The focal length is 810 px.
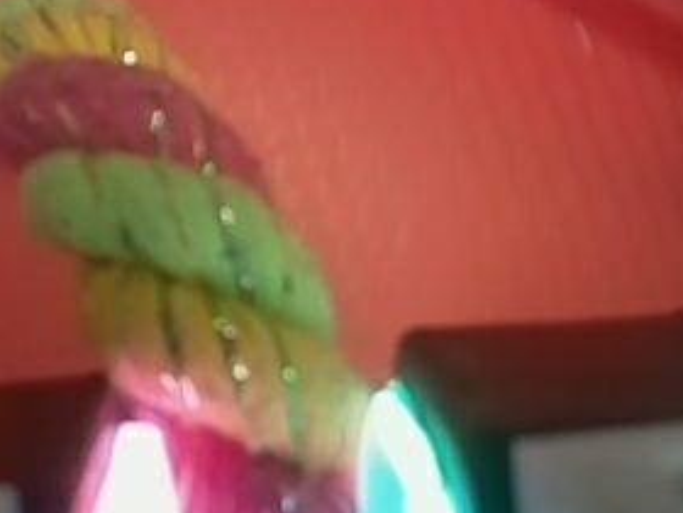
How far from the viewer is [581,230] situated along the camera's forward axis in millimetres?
207

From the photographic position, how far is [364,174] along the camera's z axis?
7.76 inches

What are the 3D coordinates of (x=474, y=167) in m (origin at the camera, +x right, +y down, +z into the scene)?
(0.033, -0.022, 0.201)

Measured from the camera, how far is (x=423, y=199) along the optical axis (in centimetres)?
20.0

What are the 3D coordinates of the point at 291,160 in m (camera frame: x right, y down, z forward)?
(-0.012, -0.023, 0.193)

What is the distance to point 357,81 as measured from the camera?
0.20 meters

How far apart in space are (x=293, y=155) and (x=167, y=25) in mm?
44

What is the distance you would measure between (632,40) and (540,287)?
6.7cm

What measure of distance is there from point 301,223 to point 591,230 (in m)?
0.07

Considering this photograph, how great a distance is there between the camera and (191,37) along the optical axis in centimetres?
18.7

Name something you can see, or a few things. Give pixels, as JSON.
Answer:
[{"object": "multicolored rope", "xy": [169, 291]}]

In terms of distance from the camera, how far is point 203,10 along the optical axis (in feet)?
0.61

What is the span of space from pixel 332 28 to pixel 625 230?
90mm

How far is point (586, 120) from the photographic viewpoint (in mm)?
206

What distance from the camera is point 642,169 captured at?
0.686ft
